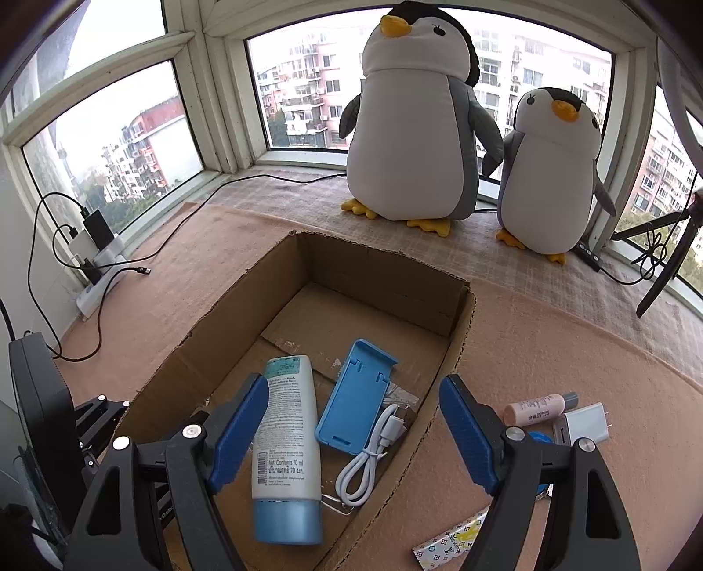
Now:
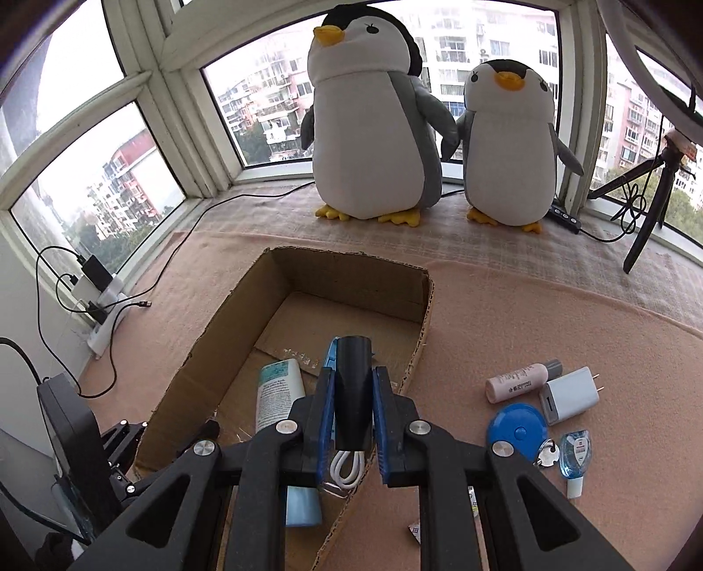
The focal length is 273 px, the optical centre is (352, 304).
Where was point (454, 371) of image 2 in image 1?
[474, 392]
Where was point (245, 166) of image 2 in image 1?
[270, 147]
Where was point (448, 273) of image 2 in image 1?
[476, 290]
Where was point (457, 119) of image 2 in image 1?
[504, 137]
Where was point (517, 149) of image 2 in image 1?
[559, 178]
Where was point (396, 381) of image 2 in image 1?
[418, 395]
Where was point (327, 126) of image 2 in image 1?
[374, 118]
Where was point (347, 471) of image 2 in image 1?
[354, 487]
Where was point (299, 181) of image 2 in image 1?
[325, 171]
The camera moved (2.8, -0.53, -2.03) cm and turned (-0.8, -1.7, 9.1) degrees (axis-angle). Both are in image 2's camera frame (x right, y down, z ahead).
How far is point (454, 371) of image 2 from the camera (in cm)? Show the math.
Same point in image 1: (474, 392)
Lens distortion: too large to triangulate
Depth ~ 21.2 cm
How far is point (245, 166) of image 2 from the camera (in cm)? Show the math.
Same point in image 1: (270, 147)
Lens distortion: too large to triangulate
Depth ~ 55.1 cm
